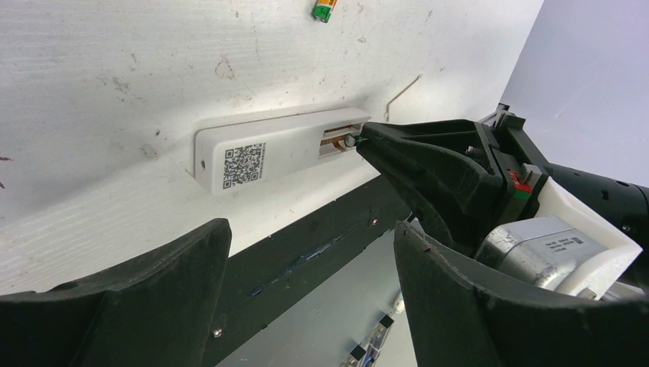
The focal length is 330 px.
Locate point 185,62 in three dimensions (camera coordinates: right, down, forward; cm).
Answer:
(-6.7, -6.2, 16.2)

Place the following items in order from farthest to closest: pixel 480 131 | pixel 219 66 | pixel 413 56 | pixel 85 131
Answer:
1. pixel 413 56
2. pixel 480 131
3. pixel 219 66
4. pixel 85 131

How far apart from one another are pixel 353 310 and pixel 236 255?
393 mm

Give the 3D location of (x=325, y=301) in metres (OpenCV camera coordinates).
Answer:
(0.004, 0.160, 0.465)

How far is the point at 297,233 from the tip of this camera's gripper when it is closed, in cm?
17.5

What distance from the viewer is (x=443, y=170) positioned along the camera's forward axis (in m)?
0.191

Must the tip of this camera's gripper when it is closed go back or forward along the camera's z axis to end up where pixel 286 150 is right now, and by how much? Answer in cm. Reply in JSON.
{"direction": "forward", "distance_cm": 6.8}

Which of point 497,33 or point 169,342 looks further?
point 497,33

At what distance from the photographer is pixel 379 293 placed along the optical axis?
0.681 m

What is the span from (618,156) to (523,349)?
776 mm

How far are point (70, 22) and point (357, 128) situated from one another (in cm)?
19.3

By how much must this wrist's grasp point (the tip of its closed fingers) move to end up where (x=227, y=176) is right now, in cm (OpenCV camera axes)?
(-4.9, -2.3, 4.1)

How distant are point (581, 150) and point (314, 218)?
629 millimetres

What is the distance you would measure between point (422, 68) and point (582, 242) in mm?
280

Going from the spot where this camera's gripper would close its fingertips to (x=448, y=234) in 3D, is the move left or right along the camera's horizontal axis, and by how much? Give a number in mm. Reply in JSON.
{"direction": "right", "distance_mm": 75}

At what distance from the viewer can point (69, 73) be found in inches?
5.13

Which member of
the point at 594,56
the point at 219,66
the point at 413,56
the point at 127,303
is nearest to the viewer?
the point at 127,303

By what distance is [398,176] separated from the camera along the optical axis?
227 millimetres

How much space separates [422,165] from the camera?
0.206 metres

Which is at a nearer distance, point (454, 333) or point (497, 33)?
point (454, 333)

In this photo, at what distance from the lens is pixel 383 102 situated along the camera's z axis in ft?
1.060

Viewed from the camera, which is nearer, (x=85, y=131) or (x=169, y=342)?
(x=169, y=342)

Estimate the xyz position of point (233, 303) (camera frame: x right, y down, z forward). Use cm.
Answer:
(-8.0, 10.3, 29.3)

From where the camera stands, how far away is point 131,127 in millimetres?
158

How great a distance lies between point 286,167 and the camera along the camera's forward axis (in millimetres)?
226

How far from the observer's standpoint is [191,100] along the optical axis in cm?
17.4
